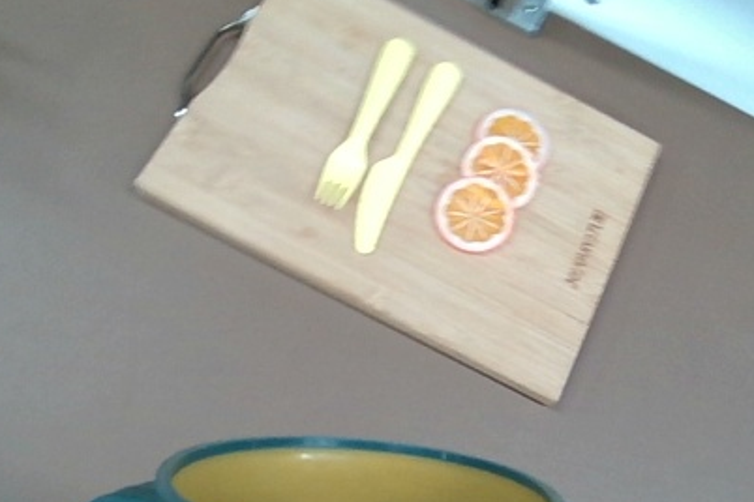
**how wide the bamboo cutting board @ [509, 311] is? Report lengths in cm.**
32.0 cm.

